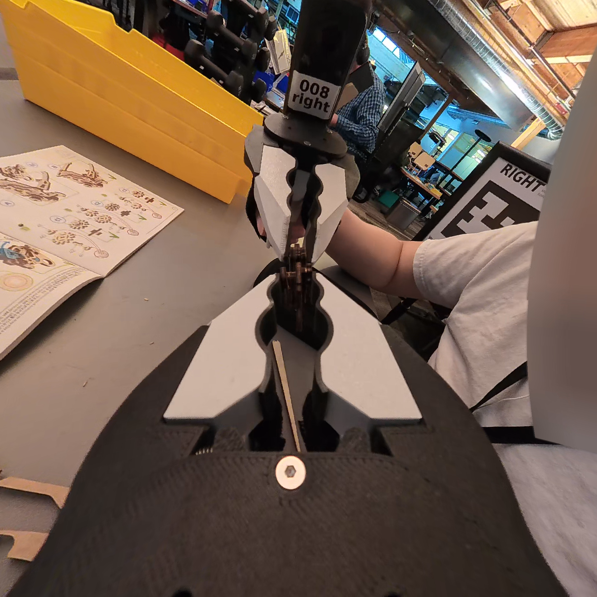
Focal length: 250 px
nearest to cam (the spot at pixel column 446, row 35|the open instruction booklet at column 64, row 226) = open instruction booklet at column 64, row 226
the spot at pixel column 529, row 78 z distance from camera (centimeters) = 418.0
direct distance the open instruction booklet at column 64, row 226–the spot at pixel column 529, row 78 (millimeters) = 6725
